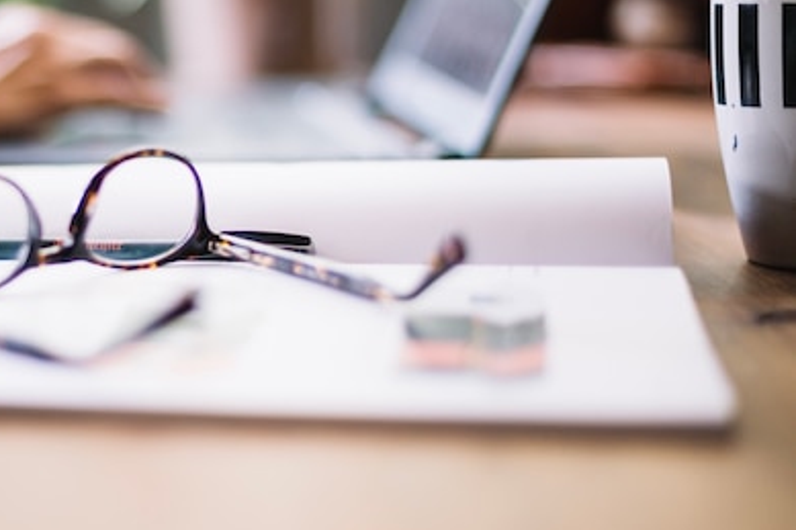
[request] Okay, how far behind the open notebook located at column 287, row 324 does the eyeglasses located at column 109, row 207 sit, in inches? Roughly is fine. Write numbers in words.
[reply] Four inches
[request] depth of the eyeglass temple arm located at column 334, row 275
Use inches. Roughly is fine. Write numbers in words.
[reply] Twenty-three inches
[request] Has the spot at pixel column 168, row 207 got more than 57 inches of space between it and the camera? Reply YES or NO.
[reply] NO
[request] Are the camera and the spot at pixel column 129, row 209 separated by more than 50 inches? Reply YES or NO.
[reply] NO
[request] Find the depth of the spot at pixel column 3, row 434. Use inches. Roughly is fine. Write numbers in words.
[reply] Nineteen inches
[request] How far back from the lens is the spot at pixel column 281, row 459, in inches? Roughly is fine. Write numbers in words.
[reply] Nineteen inches
